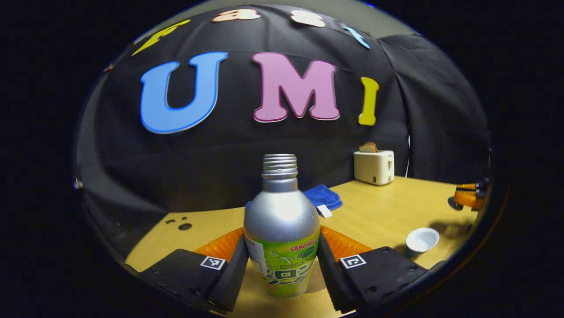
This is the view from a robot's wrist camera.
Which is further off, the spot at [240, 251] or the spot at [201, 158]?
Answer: the spot at [201, 158]
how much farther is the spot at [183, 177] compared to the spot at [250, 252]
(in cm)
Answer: about 26.1 centimetres
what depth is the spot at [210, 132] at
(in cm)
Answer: about 36.3 centimetres
